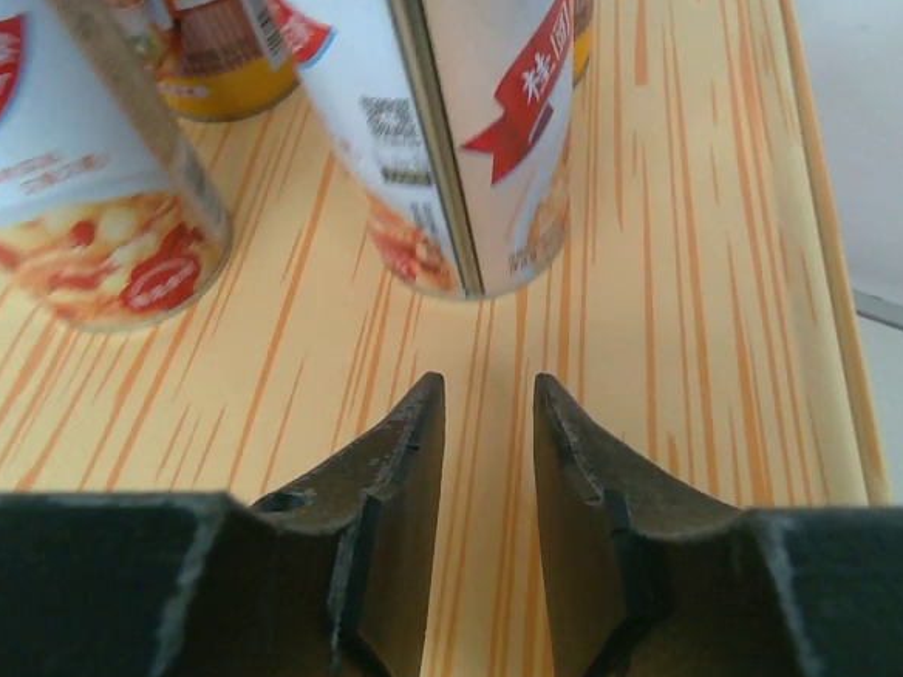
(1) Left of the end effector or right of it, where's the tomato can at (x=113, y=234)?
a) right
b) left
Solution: b) left
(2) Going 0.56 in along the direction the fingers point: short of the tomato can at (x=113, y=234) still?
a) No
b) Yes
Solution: b) Yes
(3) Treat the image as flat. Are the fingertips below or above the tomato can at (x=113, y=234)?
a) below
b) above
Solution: a) below
